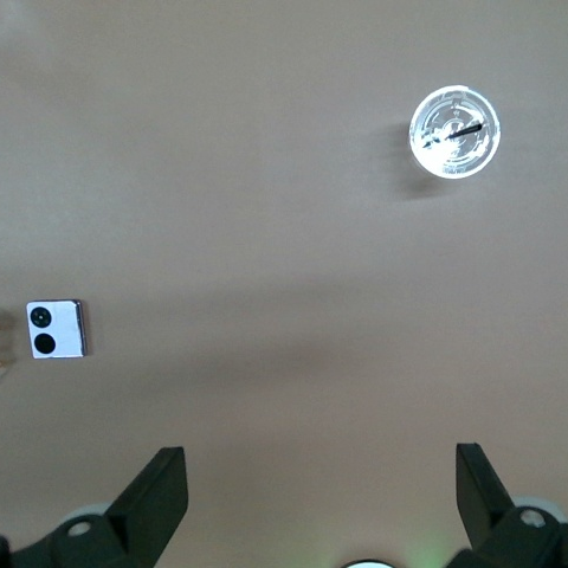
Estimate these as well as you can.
Tell me how wide the phone seen at 55,330 is.
about 0.08 m

How far away does the phone seen at 55,330 sit from the point where this was shot?
about 0.67 m

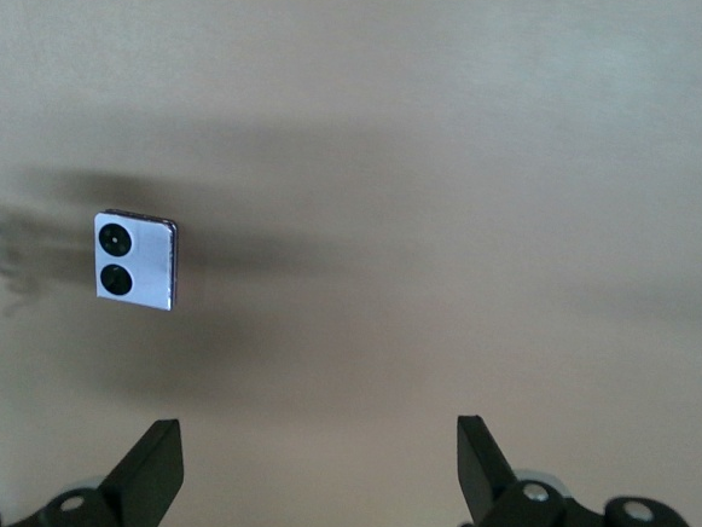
How far away does the phone seen at 138,261 sit from the point where this was shot?
about 0.42 m

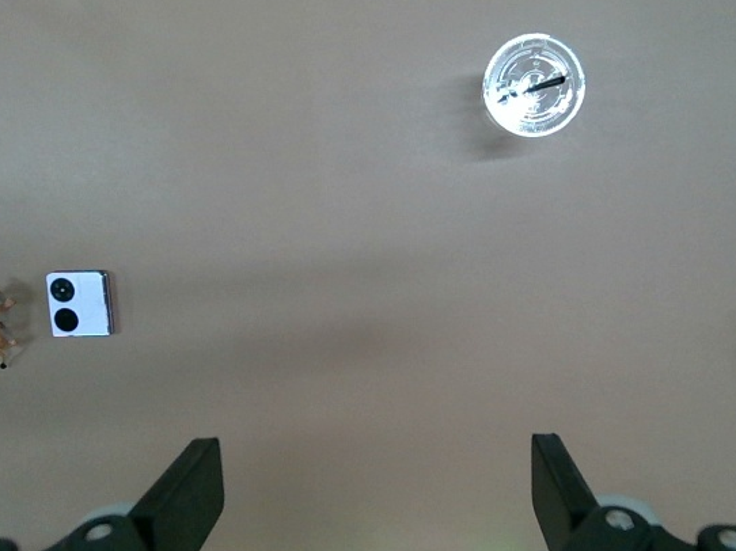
How far away does the phone seen at 82,304 sit from the point where this was shot?
about 0.68 m

